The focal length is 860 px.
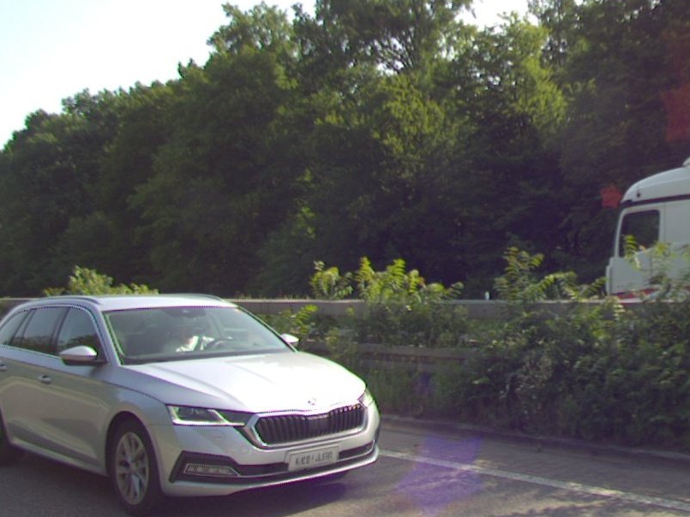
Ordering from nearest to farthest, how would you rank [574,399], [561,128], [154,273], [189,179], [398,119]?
[574,399], [561,128], [398,119], [189,179], [154,273]

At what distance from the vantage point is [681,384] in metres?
6.64

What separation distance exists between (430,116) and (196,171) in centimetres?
2164

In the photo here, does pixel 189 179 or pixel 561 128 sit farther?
pixel 189 179

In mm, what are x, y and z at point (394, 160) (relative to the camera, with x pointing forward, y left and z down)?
(53877, -3185, -5949)

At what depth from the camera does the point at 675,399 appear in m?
6.74

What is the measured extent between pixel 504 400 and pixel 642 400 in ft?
4.78

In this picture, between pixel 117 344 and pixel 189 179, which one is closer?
pixel 117 344

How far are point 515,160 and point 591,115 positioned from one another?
6.04 metres

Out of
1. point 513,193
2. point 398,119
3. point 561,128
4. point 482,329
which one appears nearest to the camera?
point 482,329

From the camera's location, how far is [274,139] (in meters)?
66.6

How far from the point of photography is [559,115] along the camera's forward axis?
4778 centimetres

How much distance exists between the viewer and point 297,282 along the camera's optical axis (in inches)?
2234

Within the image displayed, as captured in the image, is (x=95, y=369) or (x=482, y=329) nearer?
(x=95, y=369)

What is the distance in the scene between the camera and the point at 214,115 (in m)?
69.3

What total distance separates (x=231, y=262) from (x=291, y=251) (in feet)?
38.8

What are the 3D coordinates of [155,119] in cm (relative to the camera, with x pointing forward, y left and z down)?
(8509, 1720, -1263)

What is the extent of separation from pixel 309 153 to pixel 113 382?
182 feet

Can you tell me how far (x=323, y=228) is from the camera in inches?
2285

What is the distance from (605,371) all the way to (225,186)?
6243 centimetres

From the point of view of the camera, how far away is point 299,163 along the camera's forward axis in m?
64.5

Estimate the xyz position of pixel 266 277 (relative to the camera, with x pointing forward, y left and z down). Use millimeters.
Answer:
(58673, 4982, 1268)

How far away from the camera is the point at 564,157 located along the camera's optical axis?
46.8 m
